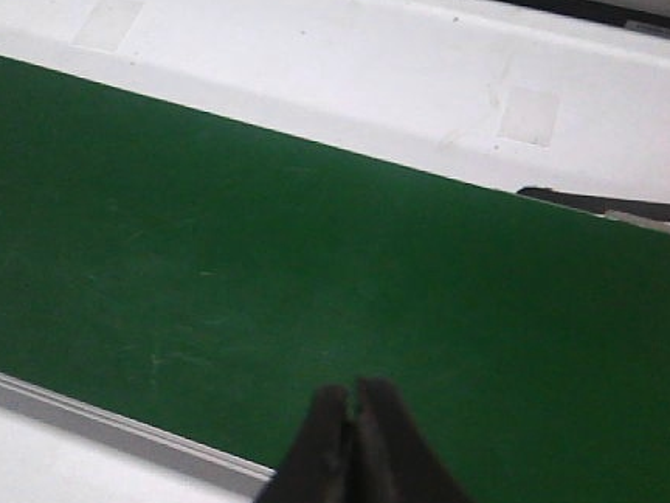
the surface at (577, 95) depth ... 0.453 m
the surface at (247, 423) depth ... 0.289 m
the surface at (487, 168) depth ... 0.428 m
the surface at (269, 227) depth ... 0.331 m
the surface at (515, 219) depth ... 0.326 m
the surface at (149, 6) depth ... 0.509 m
